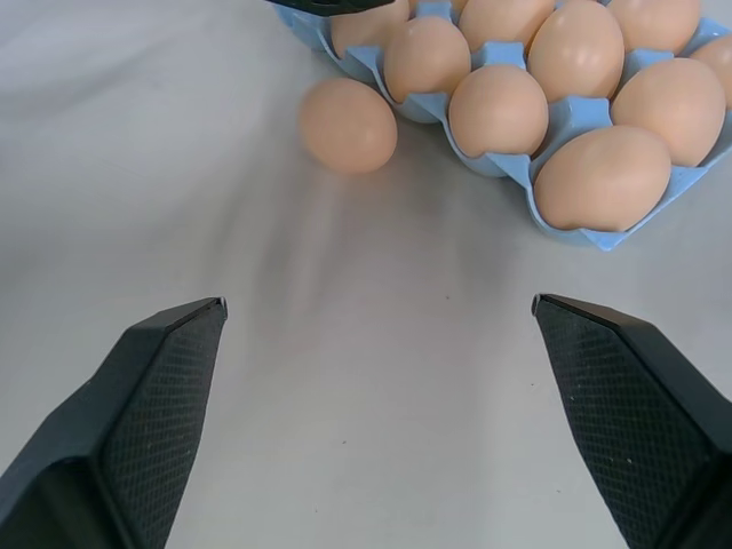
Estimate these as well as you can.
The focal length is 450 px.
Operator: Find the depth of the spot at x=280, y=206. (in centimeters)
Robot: Depth: 20.9 cm.
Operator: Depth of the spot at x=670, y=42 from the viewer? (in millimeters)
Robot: The camera is 206 mm from the spot at x=670, y=42.
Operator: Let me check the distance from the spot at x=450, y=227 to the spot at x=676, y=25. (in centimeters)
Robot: Roughly 14.1 cm.
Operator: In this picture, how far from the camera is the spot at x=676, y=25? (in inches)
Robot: Roughly 8.0 in.
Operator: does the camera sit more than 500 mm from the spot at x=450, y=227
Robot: No
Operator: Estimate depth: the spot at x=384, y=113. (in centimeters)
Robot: That's 19.7 cm.
